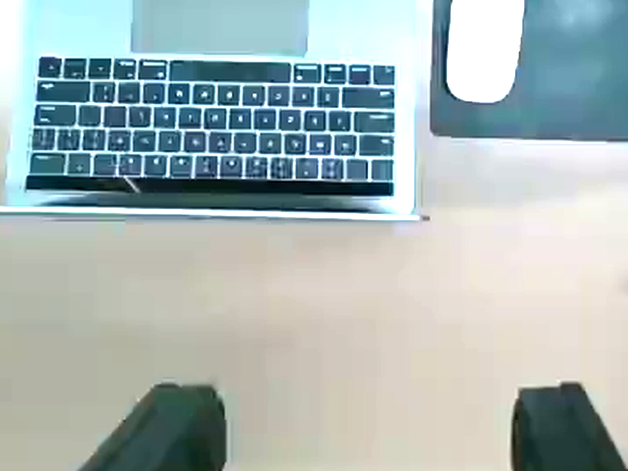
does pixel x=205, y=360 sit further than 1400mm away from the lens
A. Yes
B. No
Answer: B
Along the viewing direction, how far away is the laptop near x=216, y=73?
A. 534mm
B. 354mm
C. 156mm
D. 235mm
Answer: A
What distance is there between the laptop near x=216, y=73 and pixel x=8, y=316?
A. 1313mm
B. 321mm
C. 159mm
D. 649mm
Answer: B
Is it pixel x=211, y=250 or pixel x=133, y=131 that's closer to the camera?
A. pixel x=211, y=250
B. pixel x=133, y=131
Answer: B
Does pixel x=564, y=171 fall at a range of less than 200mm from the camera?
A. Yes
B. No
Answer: B
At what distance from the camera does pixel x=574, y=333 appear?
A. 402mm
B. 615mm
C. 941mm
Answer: B
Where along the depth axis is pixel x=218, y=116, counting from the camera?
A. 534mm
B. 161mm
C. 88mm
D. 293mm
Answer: A
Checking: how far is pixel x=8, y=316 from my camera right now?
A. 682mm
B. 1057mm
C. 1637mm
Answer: A
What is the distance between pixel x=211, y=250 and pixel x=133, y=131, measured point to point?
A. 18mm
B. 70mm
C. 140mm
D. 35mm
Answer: C
